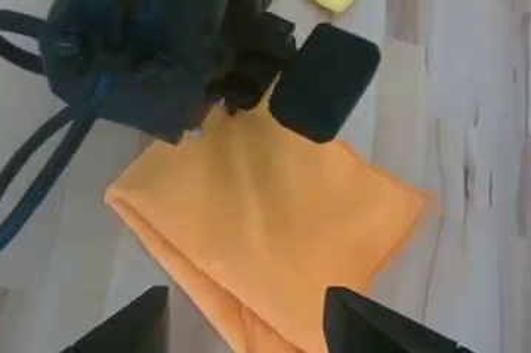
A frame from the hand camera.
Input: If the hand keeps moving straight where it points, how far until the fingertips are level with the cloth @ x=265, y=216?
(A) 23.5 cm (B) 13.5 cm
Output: A
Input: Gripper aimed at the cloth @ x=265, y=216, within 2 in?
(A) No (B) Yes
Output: A
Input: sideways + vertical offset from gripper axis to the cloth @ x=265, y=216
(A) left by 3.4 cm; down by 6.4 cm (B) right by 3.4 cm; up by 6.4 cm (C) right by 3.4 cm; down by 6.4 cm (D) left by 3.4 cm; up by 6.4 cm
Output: C
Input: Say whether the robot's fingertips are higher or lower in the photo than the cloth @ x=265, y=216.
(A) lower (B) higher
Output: A
